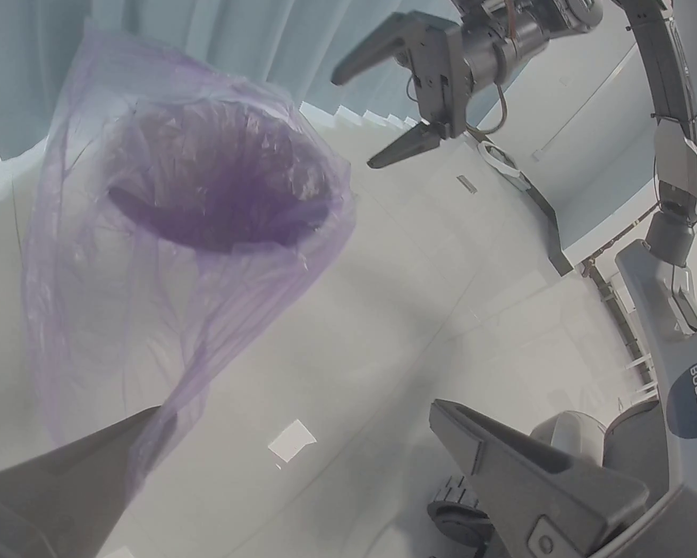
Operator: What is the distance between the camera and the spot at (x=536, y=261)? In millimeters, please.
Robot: Approximately 1279 millimeters.
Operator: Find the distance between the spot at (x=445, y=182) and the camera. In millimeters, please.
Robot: Approximately 1153 millimeters.
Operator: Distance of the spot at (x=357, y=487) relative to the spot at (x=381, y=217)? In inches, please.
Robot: Approximately 24 inches.
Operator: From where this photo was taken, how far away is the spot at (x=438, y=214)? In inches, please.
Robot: Approximately 36 inches.
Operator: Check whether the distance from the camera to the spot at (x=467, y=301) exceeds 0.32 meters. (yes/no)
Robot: Yes.
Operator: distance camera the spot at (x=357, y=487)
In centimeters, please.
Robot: Approximately 34 centimeters.
